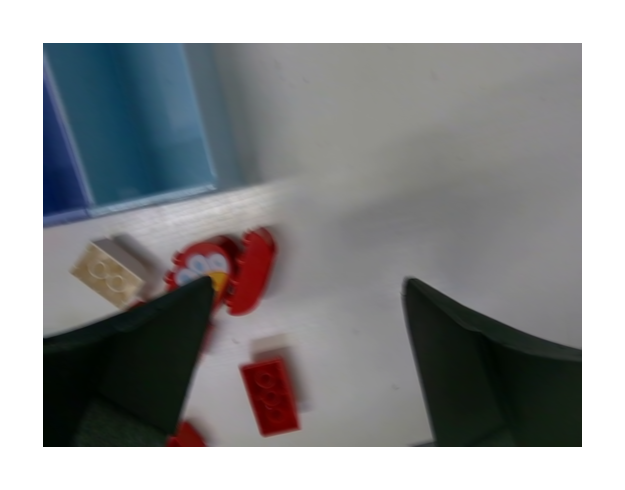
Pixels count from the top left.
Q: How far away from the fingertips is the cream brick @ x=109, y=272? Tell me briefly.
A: Roughly 17.7 cm.
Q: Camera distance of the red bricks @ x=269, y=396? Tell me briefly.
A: 26.2 cm.
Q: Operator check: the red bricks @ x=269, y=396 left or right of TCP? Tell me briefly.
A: Easy: left.
